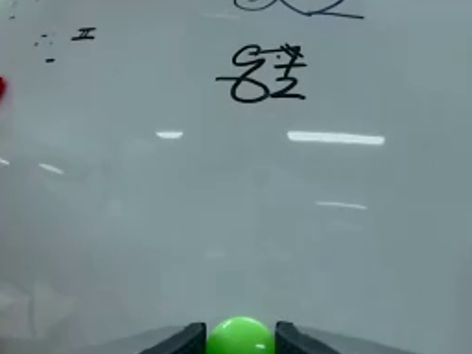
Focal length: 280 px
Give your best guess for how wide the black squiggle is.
4.3 centimeters
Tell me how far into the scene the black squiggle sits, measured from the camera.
15.2 centimeters
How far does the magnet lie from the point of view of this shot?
10.4 centimeters
